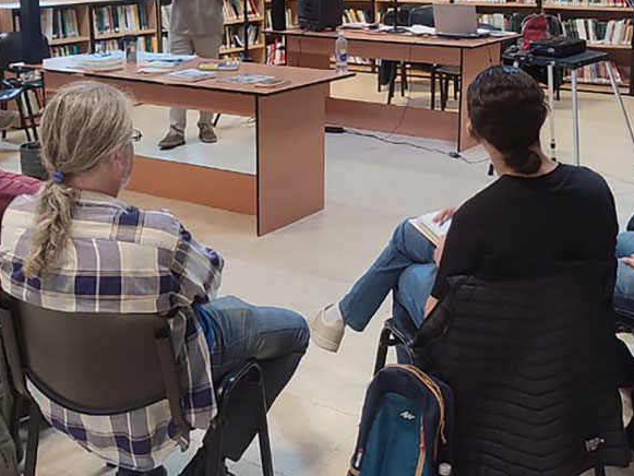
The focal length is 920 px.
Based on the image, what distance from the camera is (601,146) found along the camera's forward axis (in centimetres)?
623

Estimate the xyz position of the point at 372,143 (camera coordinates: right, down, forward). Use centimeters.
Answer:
(39, -66, 646)

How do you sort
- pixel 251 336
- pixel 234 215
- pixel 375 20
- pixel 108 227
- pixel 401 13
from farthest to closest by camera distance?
pixel 375 20, pixel 401 13, pixel 234 215, pixel 251 336, pixel 108 227

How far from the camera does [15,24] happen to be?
23.4 feet

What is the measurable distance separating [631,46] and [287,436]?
656 cm

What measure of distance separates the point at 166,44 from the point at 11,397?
6.24 meters

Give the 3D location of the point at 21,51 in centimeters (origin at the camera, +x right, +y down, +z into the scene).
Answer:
(-216, -136, 672)

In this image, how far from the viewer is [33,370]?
6.51ft

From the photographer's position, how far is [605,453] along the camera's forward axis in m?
2.17

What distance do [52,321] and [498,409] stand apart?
0.98 metres

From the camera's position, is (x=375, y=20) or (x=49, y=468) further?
(x=375, y=20)

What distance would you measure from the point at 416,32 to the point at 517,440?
483 centimetres

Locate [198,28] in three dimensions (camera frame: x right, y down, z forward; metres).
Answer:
(-0.84, -1.48, 6.50)

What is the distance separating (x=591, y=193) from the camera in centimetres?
200

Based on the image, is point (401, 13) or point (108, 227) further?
point (401, 13)

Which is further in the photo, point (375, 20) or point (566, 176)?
point (375, 20)

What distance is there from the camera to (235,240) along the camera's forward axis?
4434mm

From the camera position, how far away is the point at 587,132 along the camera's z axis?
6.65 meters

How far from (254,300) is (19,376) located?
1.76 metres

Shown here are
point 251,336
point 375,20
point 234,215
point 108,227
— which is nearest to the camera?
point 108,227

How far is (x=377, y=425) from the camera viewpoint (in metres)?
2.07

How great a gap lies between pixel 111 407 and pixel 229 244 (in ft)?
8.17

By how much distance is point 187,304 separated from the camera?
6.20ft
